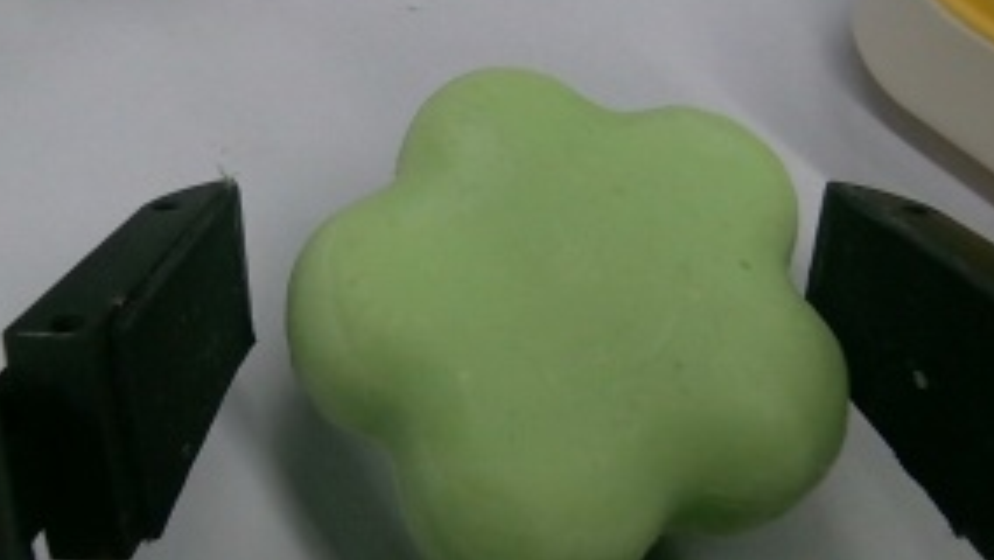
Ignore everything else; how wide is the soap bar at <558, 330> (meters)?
0.057m
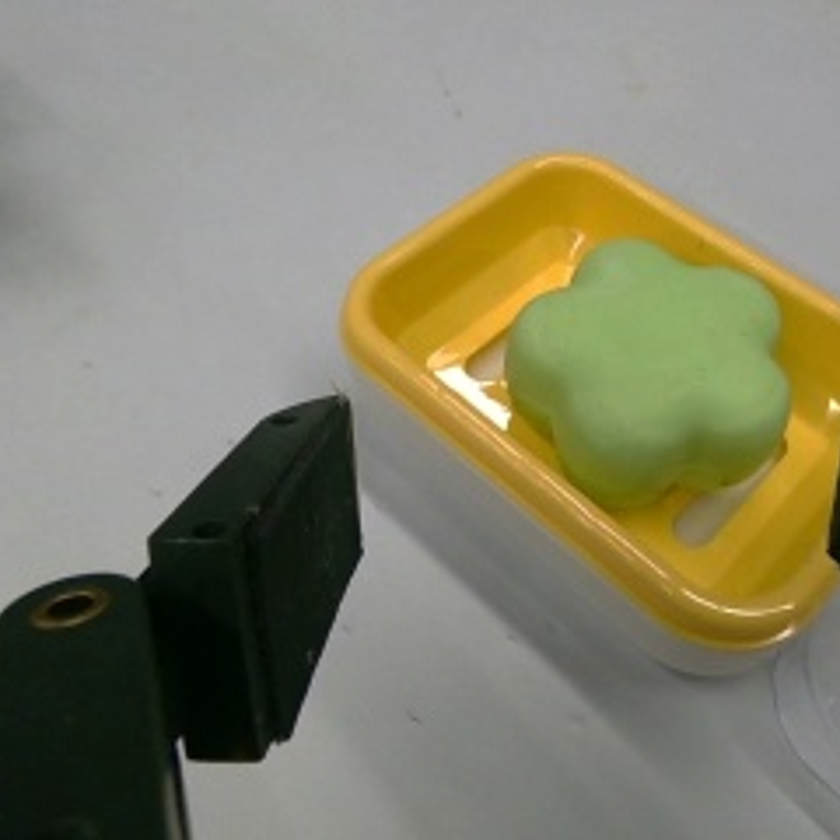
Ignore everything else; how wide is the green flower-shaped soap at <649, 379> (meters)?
0.060m
